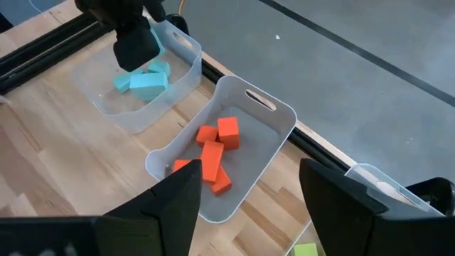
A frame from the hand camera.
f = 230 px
Query: What would it take, sideways and vertically, for the arm to point at the blue block seen at (158, 66), in inches? Roughly is fine. Use signs: + is left and up.
Result: +6, +0
Query: Tell me the along-axis distance from the gripper's tips to the blue block seen at (158, 66). In inches, please. Roughly is fine.
Result: 14
